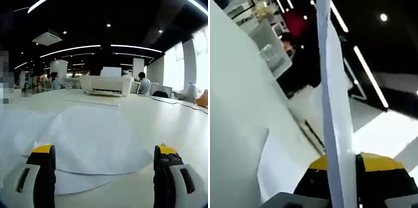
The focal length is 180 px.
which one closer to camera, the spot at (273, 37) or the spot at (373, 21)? the spot at (273, 37)
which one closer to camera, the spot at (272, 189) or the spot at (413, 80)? the spot at (272, 189)
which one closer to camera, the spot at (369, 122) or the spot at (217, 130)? the spot at (217, 130)
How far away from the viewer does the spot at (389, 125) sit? 4.39 m
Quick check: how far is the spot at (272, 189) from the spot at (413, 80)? 3.72 m
